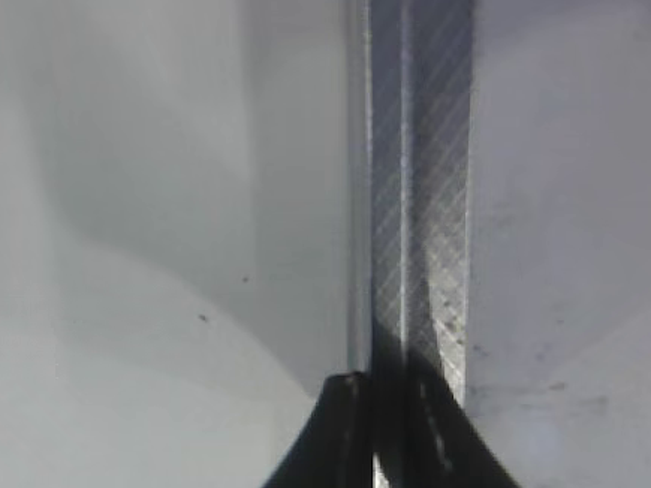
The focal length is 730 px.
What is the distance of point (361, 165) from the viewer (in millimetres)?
118

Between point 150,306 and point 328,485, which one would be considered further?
point 150,306

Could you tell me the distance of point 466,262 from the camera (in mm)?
122

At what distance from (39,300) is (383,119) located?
0.064 metres

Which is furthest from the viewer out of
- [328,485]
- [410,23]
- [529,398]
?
[529,398]

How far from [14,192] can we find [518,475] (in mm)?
101

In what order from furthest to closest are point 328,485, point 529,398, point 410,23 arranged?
point 529,398, point 410,23, point 328,485

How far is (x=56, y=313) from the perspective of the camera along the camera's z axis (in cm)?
12.7

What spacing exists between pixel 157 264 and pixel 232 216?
0.049 ft

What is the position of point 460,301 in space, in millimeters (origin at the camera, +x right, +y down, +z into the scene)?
(23, 10, 123)

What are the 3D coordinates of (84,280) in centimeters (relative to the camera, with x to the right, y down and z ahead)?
(-4.0, 0.6, 12.6)

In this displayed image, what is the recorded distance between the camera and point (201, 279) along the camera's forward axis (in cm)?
12.8

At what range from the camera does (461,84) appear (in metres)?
0.113

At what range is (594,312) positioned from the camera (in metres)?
0.128

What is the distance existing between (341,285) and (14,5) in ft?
0.219

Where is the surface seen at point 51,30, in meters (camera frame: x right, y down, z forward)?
(-0.040, -0.032, 0.112)

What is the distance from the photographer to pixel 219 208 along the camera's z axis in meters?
0.124

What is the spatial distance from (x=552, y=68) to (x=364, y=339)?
5.4 cm

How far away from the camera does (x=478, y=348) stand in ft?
0.422

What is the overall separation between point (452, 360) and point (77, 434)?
6.8cm

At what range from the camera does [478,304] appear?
126 mm

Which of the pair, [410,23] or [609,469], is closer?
[410,23]

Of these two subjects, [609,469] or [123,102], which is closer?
[123,102]
